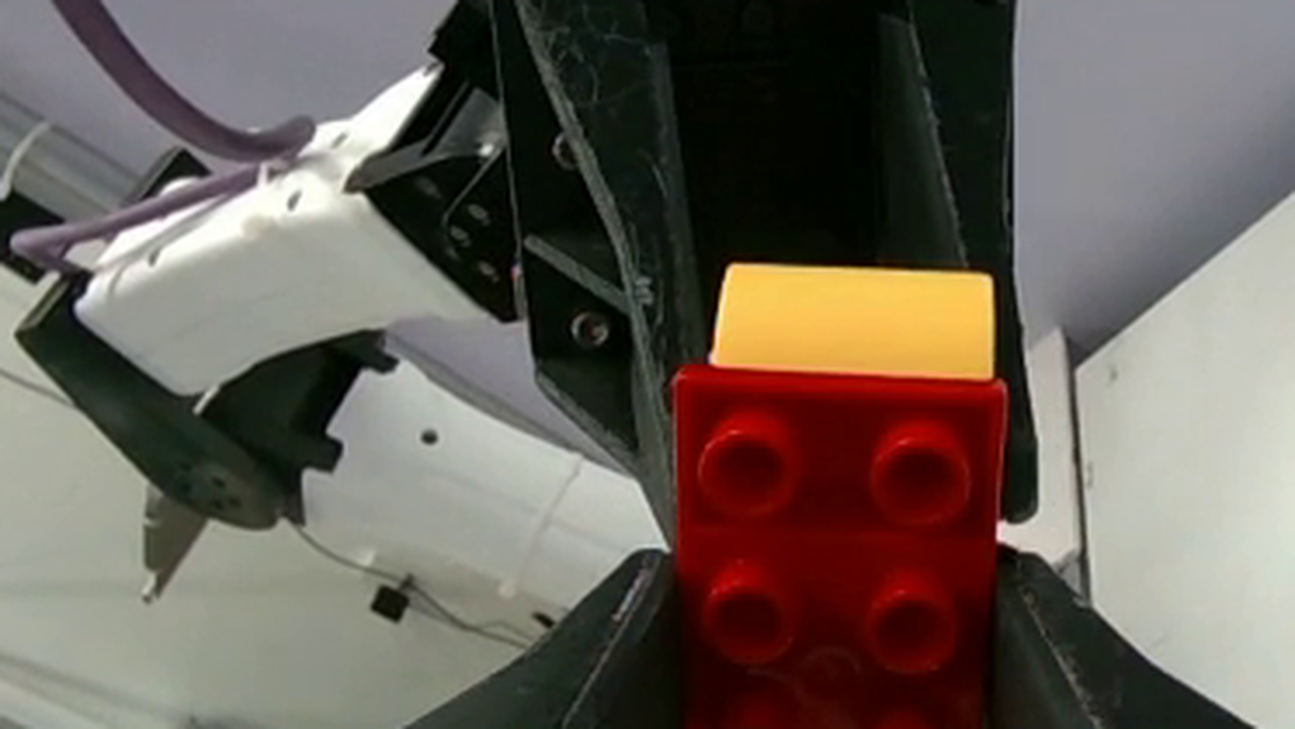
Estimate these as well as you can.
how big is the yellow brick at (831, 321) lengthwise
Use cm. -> Roughly 2.7cm at its longest.
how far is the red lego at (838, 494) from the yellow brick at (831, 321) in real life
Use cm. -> Best guess: 1.9cm.
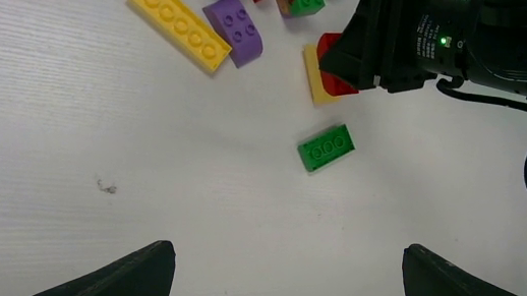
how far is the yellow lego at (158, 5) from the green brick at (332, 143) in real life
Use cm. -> Best guess: 21.2cm.
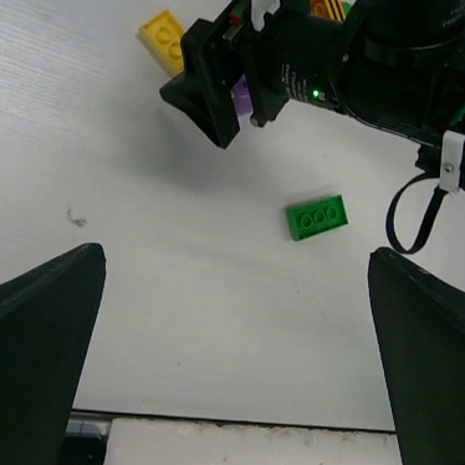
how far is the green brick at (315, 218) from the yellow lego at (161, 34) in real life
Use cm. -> Best guess: 21.7cm.
